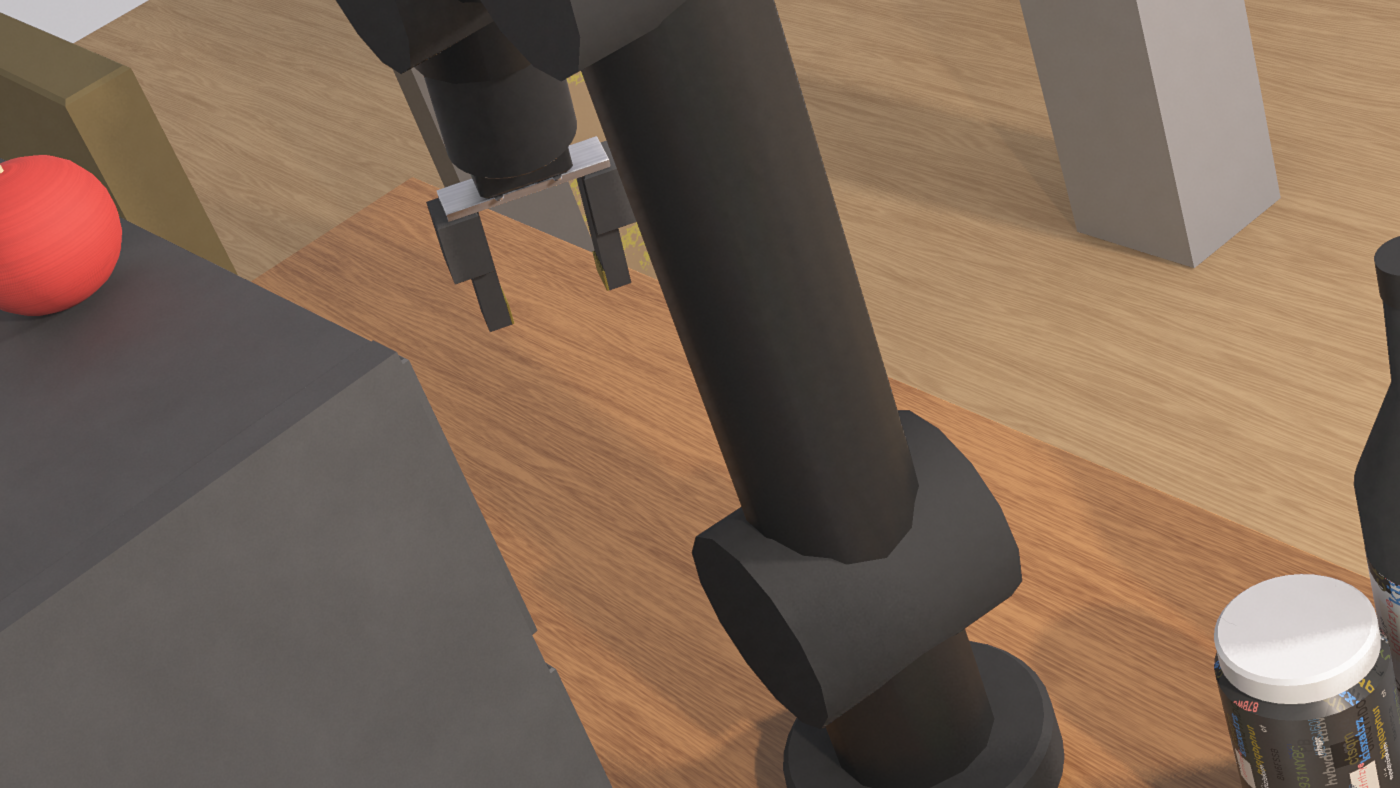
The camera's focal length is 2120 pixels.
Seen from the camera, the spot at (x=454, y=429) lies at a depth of 154.5 cm.
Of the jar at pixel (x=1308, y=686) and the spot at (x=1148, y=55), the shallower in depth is the jar at pixel (x=1308, y=686).
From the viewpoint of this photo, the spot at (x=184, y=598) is 67.7 cm away.
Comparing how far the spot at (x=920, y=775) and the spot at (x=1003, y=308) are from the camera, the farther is the spot at (x=1003, y=308).
